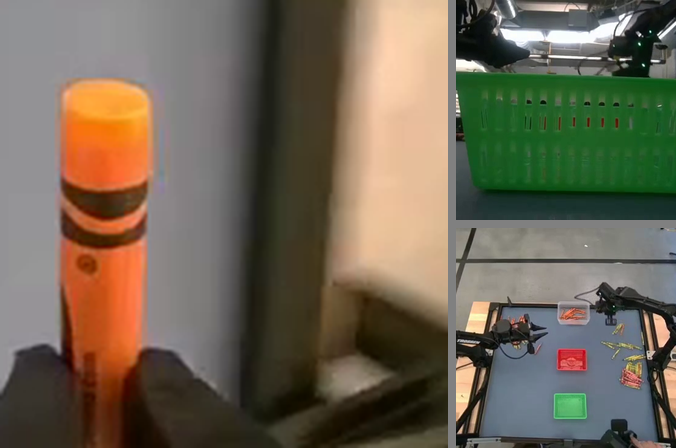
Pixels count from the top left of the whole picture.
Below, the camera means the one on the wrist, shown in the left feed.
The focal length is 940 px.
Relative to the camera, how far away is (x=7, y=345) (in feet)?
0.721

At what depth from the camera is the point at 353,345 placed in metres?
0.261

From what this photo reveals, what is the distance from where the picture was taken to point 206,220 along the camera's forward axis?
0.239 m

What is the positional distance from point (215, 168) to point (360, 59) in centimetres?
4.3

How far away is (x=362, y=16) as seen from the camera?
0.233 meters

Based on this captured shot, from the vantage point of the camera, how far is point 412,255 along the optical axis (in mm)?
282

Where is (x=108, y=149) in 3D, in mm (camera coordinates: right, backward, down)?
(-11, -85, -7)

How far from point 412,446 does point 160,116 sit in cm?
10.3

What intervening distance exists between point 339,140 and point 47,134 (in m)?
0.073

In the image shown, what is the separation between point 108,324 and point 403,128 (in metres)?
0.187

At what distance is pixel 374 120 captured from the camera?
0.257 metres

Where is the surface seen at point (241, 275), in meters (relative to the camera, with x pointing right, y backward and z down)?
(0.003, -0.249, 0.013)

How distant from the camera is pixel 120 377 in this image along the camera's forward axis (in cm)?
9.4

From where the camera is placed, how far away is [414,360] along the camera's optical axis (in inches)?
10.35

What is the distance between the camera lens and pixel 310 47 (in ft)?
0.751

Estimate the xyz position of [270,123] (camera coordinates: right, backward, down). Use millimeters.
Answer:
(10, -238, -25)

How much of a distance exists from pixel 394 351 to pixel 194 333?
0.178 ft

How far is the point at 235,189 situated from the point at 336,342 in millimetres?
50
